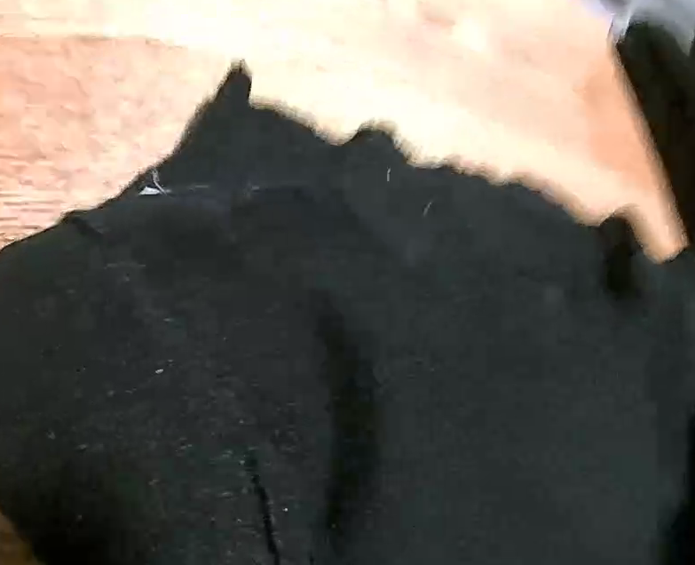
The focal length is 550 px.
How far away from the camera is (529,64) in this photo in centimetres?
33.3

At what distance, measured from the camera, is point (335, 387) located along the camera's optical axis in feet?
0.501

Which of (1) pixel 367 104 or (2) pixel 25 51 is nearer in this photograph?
(2) pixel 25 51

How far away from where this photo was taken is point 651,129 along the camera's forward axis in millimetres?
405

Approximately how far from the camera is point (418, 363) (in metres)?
0.179

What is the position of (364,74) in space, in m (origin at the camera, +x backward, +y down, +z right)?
(-0.242, -0.097, 0.011)

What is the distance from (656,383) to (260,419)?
24.7 cm

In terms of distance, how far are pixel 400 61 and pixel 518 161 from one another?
78 mm

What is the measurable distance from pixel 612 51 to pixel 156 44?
0.422m

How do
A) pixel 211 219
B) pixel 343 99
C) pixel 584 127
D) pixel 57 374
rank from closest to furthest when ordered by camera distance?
pixel 57 374, pixel 211 219, pixel 343 99, pixel 584 127

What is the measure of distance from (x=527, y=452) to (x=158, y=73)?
0.659ft

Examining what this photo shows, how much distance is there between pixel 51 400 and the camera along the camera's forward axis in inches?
4.02

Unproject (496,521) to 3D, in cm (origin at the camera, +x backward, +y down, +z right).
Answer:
(-17.2, 7.9, 5.4)

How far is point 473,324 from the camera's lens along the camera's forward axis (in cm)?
21.0

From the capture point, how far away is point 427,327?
0.190 m

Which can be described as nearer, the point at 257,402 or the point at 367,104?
the point at 257,402

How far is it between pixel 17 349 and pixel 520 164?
0.250m

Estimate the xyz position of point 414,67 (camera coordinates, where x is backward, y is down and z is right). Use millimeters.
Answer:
(-264, -110, 37)

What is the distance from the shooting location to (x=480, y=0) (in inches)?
13.43

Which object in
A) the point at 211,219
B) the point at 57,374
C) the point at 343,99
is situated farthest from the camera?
the point at 343,99

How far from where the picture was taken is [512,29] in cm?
34.5

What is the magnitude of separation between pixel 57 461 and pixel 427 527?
0.108 meters

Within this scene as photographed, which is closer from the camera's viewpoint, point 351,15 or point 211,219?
point 211,219
